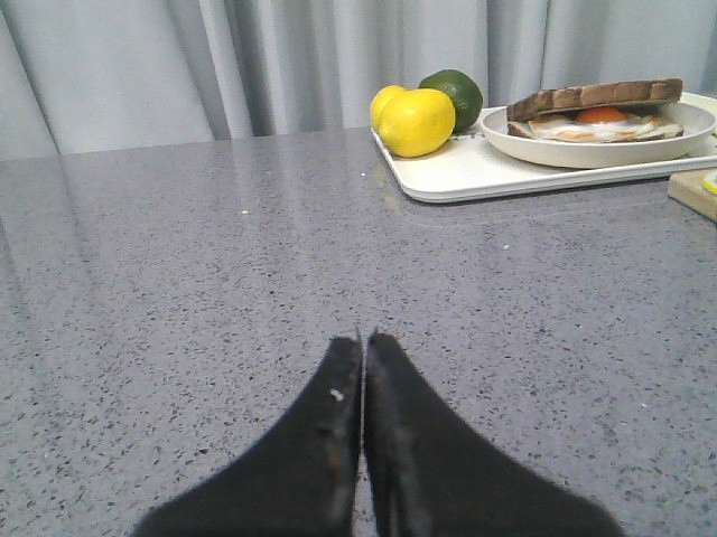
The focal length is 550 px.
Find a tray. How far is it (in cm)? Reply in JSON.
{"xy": [466, 170], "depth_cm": 48.8}
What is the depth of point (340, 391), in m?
0.095
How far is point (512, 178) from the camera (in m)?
0.459
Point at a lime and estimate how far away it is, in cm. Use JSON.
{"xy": [454, 83], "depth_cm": 58.1}
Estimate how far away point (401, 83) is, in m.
0.728
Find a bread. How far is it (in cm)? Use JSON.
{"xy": [639, 92], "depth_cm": 47.4}
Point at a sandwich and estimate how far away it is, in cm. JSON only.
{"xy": [613, 112], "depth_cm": 49.0}
